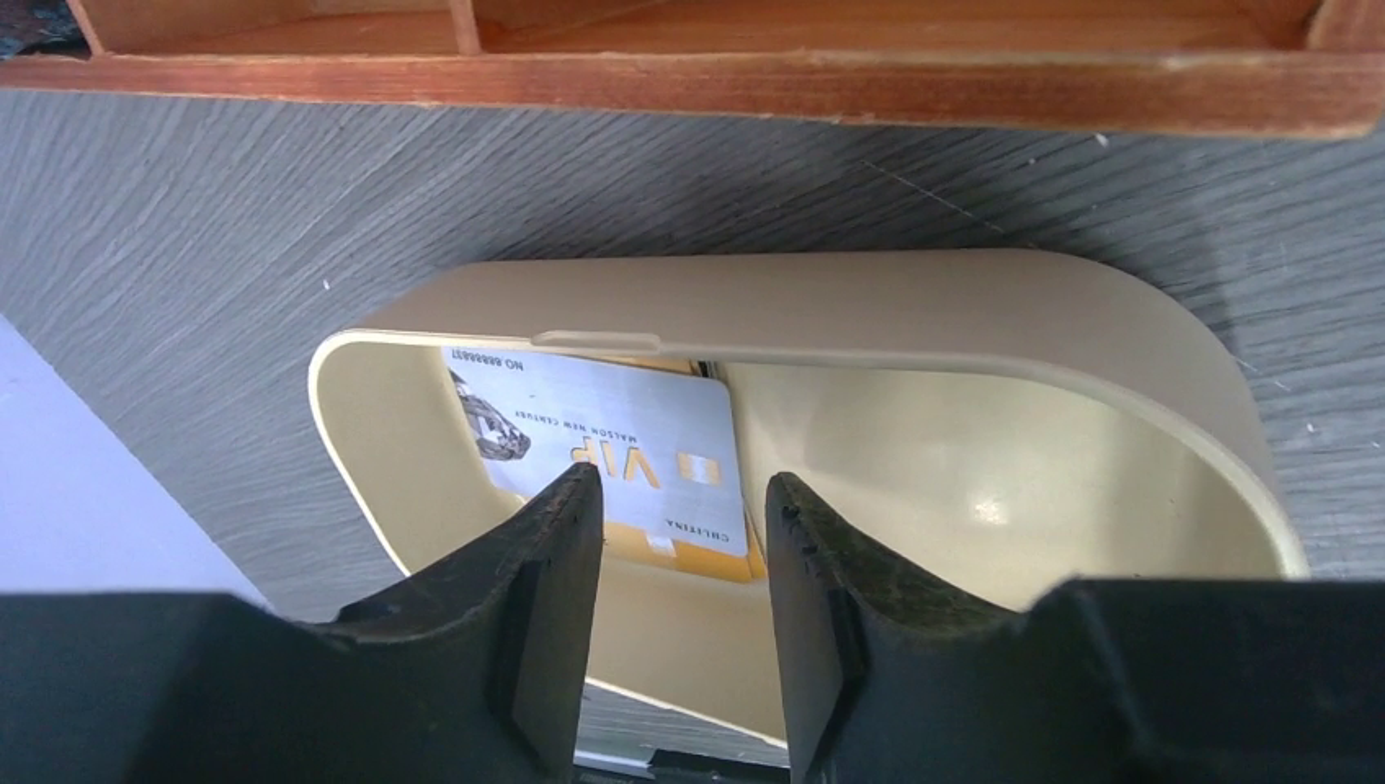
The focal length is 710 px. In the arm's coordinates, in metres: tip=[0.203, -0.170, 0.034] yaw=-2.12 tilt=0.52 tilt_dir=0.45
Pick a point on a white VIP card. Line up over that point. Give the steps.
White VIP card: at (561, 409)
Spot straight below the gripper: (713, 436)
Offset right in the picture: about -0.041 m
Offset up in the picture: about -0.005 m, after correcting for the viewing angle (in raw pixels, the point is above the landing spot)
Picture right, in the arm's axes = (cos(yaw), sin(yaw)) = (cos(-2.12), sin(-2.12)) = (-0.522, -0.853)
Picture up, in the arm's axes = (-sin(yaw), cos(yaw)) = (0.853, -0.522)
Move = offset right * picture right + offset up * picture up = -0.041 * (-0.522, -0.853) + (-0.005) * (0.853, -0.522) = (0.017, 0.038) m
Target = tip + move = (0.203, -0.170) + (0.017, 0.038) = (0.220, -0.132) m
Length of the move = sqrt(0.017^2 + 0.038^2) = 0.042 m
Lined up already (within 0.02 m)? 0.042 >= 0.02, so no
